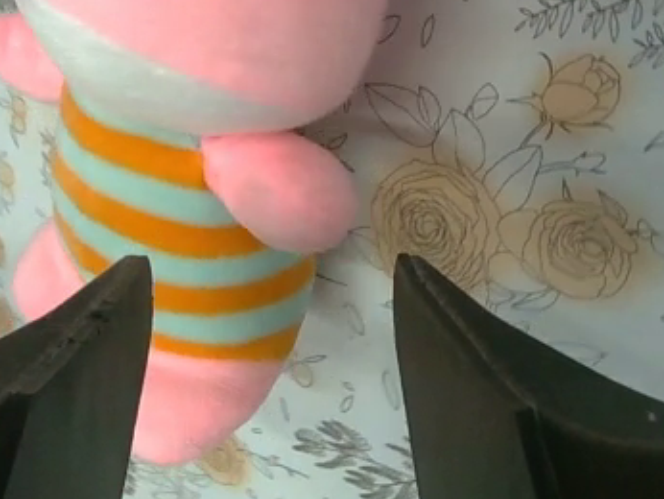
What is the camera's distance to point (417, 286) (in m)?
0.126

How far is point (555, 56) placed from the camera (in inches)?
7.23

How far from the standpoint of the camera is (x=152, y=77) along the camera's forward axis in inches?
5.76

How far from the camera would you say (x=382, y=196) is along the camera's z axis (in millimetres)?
224

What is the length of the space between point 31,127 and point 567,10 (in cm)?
22.8

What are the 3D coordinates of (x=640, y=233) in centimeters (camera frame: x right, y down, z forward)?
(7.4, -0.4, 18.7)

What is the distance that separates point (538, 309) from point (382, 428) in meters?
0.072

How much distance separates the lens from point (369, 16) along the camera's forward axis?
5.99 inches

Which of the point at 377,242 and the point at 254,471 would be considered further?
the point at 254,471

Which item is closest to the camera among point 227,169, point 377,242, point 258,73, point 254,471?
point 258,73

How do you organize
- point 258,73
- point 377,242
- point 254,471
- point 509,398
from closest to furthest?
point 509,398, point 258,73, point 377,242, point 254,471

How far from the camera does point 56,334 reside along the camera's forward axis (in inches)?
3.89

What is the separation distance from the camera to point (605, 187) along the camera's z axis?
18.8 cm

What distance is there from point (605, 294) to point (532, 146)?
0.135 feet

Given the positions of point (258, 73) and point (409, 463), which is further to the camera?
point (409, 463)

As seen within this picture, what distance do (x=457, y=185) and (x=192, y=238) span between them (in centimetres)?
7.5

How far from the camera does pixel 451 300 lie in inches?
4.65

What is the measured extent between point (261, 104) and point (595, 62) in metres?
0.083

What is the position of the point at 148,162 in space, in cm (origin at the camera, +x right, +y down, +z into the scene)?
(-4.4, -2.1, 17.8)

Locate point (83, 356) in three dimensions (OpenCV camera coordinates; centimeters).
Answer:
(-3.2, 1.3, 9.6)

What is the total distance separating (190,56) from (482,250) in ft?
0.343

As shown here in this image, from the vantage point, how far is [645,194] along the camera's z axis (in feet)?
0.599

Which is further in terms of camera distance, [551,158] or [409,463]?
[409,463]
